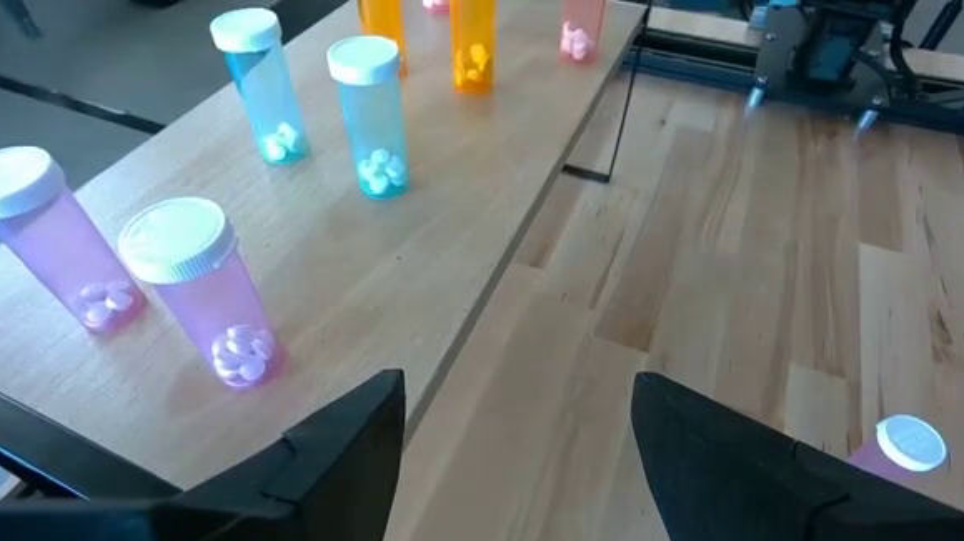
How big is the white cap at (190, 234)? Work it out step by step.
True size: about 2.6 cm
Edge pixels: (125, 261), (227, 220)
Apparent size = sqrt((227 - 125)^2 + (261 - 220)^2) = 110 px
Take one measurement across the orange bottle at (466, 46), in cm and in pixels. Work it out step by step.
True size: about 2.2 cm
Edge pixels: (452, 46), (493, 46)
Apparent size = 493 - 452 = 41 px
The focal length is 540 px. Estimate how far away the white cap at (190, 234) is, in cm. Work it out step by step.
Depth = focal length * true size / apparent size = 540 * 2.6 / 110 = 12.8 cm
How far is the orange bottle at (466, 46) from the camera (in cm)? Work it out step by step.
Depth = focal length * true size / apparent size = 540 * 2.2 / 41 = 29.0 cm
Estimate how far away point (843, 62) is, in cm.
52.9
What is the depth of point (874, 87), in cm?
53.6
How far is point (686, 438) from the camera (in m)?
0.085
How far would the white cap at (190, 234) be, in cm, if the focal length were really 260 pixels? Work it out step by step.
Depth = focal length * true size / apparent size = 260 * 2.6 / 110 = 6.1 cm
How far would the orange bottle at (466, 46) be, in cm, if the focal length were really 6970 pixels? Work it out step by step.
Depth = focal length * true size / apparent size = 6970 * 2.2 / 41 = 374.0 cm
